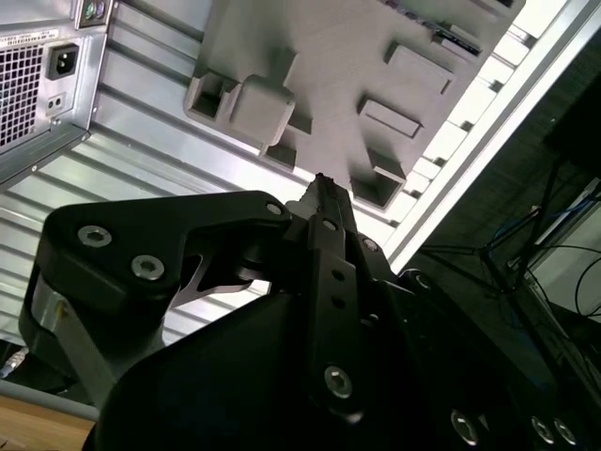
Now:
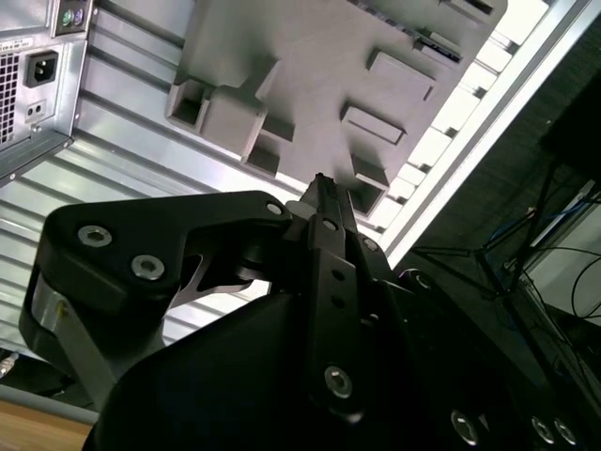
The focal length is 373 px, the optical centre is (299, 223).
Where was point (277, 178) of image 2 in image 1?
[294, 172]
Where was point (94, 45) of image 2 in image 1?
[113, 38]
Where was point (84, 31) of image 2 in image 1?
[104, 24]
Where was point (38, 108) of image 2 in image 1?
[58, 101]
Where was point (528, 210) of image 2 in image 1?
[532, 209]
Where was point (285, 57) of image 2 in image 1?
[303, 50]
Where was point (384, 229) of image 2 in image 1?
[398, 224]
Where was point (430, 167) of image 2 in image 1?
[445, 161]
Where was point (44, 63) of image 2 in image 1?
[65, 56]
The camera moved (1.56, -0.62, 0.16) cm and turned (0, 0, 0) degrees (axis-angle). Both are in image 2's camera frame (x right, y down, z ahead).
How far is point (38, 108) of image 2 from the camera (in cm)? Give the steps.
Same point in image 1: (58, 101)
Lens distortion: small
Corrected for the turn = (58, 101) rotated by (0, 0, 0) degrees = (58, 101)
Disparity in x = 58 − 38 = 20 px
Pixels from centre = 58 − 299 = -241 px
Depth = (focal length × move right − pixels from centre × move ahead) ÷ disparity = (373 × 1.56 − (-241) × 0.16) ÷ 20 = (581.88 − (-38.56)) ÷ 20 = 620.44 ÷ 20 = 31.0 cm
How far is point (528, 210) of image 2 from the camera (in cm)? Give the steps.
Same point in image 1: (532, 209)
Lens distortion: small
Corrected for the turn = (532, 209) rotated by (0, 0, 0) degrees = (532, 209)
Disparity in x = 532 − 528 = 4 px, too small to triangulate
Estimated depth ≈ 128.8 cm
